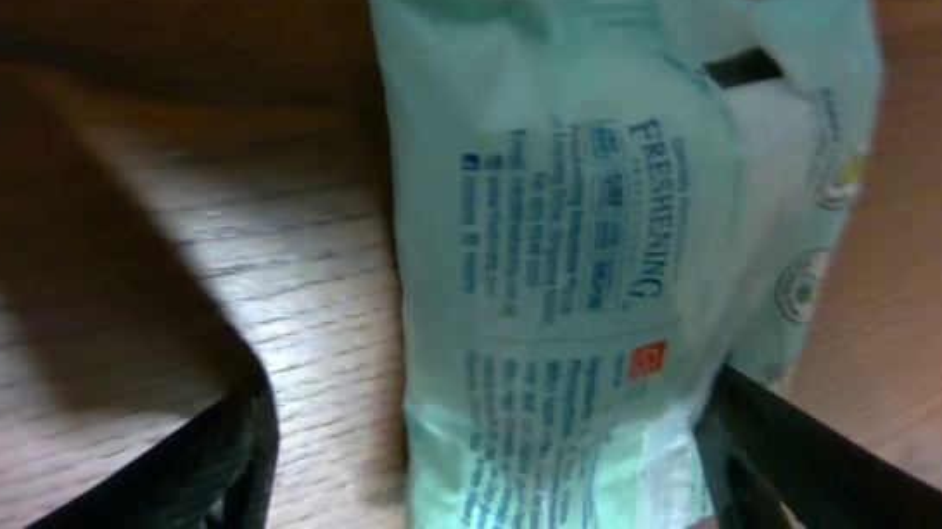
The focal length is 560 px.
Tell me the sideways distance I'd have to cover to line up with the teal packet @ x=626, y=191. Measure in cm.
2.1 to the right
